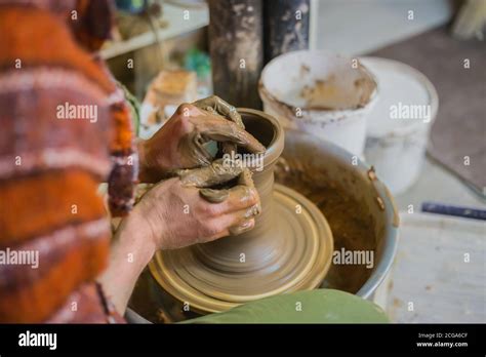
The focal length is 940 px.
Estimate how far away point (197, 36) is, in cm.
231.3
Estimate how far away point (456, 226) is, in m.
1.65
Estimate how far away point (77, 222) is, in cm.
100.5
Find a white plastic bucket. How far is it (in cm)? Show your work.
Location: (399, 122)
Edge pixels: (397, 194), (401, 63)
Size in the image = √((401 - 397)² + (194 - 63)²) = 131 px
Real size ≈ 26.0 cm
Distance = focal length · real size / size in the image = 940 · 26.0 / 131 = 186.6 cm
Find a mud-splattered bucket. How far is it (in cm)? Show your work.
Location: (320, 95)
Edge pixels: (262, 71), (366, 116)
Size in the image = √((366 - 262)² + (116 - 71)²) = 113 px
Real size ≈ 20.6 cm
Distance = focal length · real size / size in the image = 940 · 20.6 / 113 = 171.4 cm
